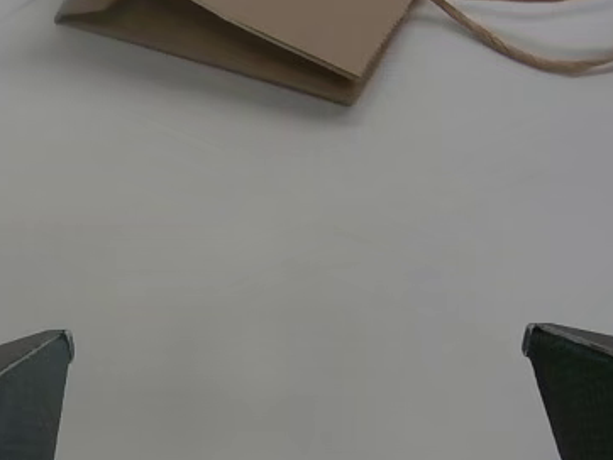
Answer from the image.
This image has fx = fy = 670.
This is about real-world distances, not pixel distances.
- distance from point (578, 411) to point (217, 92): 20.1cm
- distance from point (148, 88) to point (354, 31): 8.1cm
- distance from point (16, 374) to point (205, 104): 19.7cm
